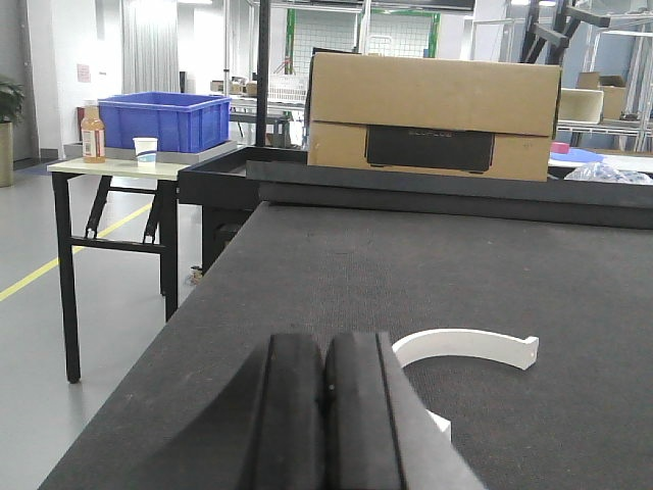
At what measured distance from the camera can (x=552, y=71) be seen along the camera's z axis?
928mm

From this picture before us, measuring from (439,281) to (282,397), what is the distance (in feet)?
1.894

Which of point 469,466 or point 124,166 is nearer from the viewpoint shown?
point 469,466

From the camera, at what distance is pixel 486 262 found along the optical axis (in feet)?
2.348

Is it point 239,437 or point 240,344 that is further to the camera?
point 240,344

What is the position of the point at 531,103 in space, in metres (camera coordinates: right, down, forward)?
(0.401, -0.220, 0.935)

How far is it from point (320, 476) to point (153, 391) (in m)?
0.367

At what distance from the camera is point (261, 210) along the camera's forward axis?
94.7cm

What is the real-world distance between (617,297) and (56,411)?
58.48 inches

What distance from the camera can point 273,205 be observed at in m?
0.992

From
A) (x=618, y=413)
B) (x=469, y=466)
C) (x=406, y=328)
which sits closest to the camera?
(x=469, y=466)

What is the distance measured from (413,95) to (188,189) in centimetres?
70.8

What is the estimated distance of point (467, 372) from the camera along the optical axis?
0.439 m

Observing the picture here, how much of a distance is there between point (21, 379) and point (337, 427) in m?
1.864

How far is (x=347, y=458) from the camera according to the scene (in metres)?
0.073

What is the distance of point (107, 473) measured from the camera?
12.55 inches

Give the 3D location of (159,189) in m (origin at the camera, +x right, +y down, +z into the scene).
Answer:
(-0.445, -0.096, 1.452)

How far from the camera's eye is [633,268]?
724mm

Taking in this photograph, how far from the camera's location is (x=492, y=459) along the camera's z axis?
0.333 m

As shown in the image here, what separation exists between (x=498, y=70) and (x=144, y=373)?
807 millimetres

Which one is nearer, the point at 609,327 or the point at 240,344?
the point at 240,344

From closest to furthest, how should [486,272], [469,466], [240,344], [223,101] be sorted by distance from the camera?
[469,466], [240,344], [486,272], [223,101]

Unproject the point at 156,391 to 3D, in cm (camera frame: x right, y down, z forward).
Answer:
(-12.5, 13.4, 40.3)
